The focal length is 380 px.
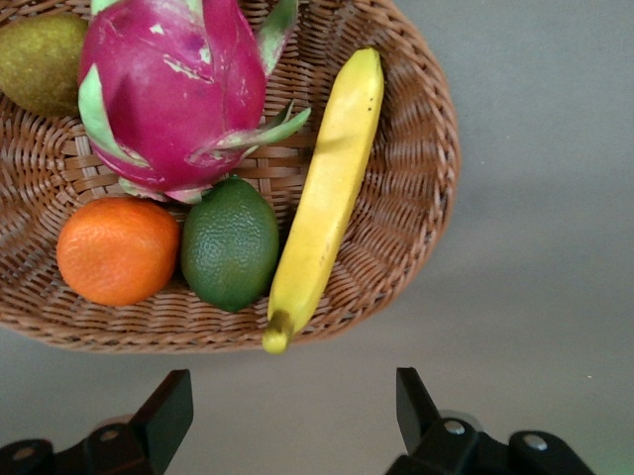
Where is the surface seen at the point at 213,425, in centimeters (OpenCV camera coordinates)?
(-9.3, 16.4, 33.6)

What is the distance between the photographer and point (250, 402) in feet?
1.10

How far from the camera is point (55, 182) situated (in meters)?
0.27

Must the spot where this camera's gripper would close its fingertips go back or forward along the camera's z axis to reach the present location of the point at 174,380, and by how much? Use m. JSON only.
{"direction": "back", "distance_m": 0.024}

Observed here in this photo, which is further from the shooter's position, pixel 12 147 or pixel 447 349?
pixel 447 349

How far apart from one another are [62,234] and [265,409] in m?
0.22

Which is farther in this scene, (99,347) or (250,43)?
(99,347)

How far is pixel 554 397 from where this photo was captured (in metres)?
0.36

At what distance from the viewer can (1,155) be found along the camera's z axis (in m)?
0.25

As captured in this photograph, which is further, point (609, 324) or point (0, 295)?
point (609, 324)

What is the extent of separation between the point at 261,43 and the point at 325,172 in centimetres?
8.5

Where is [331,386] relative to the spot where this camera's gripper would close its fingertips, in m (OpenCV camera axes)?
(0.021, 0.072, 0.177)

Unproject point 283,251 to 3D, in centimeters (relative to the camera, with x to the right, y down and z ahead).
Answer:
(-2.4, 0.9, 25.6)

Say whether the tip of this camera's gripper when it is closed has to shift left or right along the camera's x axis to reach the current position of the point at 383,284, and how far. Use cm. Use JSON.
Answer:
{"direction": "right", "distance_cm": 5.4}

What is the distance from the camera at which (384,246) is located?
0.27 metres

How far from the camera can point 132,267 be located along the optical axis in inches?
8.82

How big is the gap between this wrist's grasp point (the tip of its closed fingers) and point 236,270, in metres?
0.09

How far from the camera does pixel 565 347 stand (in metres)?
0.35

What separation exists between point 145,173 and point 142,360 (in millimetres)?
191

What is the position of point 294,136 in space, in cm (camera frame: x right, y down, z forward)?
(-1.8, -7.5, 27.7)

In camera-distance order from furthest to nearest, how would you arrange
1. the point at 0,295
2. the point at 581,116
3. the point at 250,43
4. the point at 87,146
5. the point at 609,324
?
the point at 609,324 > the point at 581,116 > the point at 87,146 > the point at 0,295 > the point at 250,43

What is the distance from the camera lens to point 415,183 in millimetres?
262

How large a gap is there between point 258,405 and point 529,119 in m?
0.33

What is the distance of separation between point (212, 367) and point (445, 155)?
25.0cm

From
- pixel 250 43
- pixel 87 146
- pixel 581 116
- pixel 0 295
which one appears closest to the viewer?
pixel 250 43

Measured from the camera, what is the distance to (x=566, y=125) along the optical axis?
1.032ft

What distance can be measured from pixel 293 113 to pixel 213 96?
96mm
